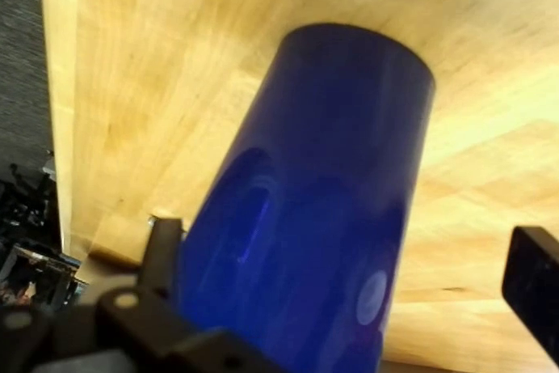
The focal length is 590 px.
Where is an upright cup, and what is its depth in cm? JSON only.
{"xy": [317, 208], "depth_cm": 18.0}
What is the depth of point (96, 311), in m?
0.112
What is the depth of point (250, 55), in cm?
25.7
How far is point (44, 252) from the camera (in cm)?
479.9
